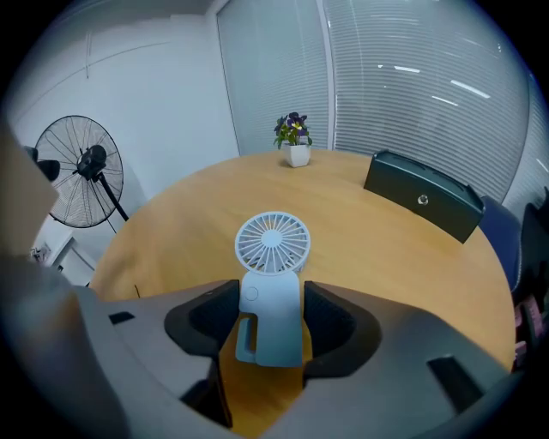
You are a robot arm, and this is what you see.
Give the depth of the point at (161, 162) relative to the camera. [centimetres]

About 112.1 centimetres.

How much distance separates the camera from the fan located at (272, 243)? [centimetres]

About 10.9 centimetres.

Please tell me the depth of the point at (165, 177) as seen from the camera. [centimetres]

About 122.0 centimetres.

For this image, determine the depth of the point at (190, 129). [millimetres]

About 1148 millimetres.

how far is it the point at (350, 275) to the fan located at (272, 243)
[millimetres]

About 101 millimetres.

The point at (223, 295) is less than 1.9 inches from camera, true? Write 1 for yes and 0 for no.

0

